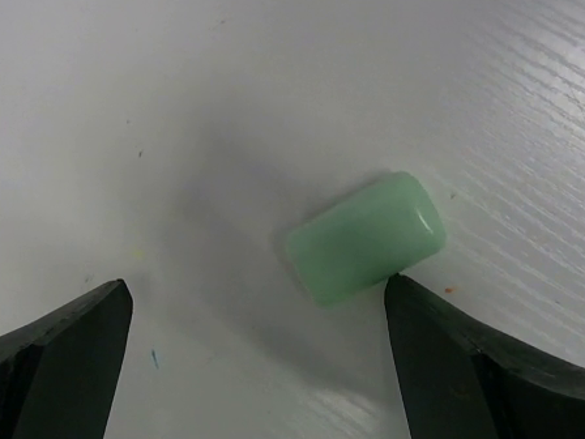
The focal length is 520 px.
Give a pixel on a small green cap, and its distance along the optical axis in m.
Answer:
(367, 238), 0.145 m

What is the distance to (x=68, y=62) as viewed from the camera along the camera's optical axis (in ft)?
0.554

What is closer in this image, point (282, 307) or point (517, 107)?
point (517, 107)

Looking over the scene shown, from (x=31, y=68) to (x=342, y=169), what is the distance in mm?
112

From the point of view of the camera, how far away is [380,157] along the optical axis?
5.81 inches

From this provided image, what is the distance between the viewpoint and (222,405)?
0.553ft

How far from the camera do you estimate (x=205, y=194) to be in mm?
162

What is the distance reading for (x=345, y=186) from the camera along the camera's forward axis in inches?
5.96

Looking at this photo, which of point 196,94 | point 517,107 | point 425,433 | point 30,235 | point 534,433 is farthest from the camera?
point 30,235

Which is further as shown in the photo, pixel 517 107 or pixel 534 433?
pixel 517 107

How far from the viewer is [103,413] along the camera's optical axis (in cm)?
12.6

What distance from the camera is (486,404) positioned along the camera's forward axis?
0.081 m

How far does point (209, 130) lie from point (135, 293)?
61mm

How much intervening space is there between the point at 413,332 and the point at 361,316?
1.23 inches

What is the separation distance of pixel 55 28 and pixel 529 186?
15.5cm

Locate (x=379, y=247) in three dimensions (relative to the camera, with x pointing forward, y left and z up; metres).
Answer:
(0.145, -0.024, -0.008)

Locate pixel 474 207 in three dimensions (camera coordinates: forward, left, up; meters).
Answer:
(0.143, -0.050, 0.003)

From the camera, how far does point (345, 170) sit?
15.1 centimetres
